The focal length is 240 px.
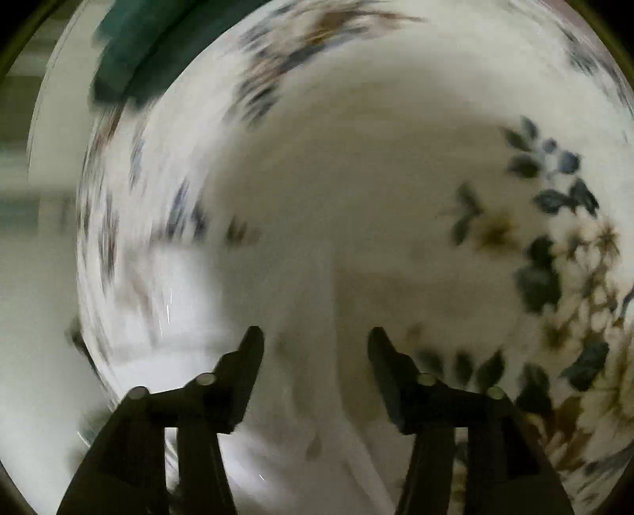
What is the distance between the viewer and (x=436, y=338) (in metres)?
0.146

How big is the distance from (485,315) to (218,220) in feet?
0.846

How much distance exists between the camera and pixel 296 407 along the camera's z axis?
0.214 meters

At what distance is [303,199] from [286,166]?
0.036 metres

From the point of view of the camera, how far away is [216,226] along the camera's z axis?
24.9cm

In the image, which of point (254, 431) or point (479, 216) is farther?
point (254, 431)

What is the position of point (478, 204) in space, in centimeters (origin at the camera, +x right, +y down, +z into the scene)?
(10.6, -3.9, 12.8)

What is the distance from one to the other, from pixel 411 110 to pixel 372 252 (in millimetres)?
114

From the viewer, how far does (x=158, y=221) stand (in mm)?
317

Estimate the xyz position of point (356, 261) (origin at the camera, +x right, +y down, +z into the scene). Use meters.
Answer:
(0.031, -0.003, 0.183)

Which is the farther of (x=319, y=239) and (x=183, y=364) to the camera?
(x=183, y=364)

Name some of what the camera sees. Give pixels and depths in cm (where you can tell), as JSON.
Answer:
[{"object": "bed", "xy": [23, 317]}, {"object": "white garment", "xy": [305, 285], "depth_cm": 20.6}, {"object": "blanket", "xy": [555, 246]}]

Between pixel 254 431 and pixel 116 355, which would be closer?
pixel 254 431

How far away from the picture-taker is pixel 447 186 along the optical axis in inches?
5.50

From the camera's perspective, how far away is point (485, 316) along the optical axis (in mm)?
129

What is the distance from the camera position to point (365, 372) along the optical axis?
185mm

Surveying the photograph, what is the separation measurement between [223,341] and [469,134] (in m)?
0.300

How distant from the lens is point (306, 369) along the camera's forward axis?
0.685ft
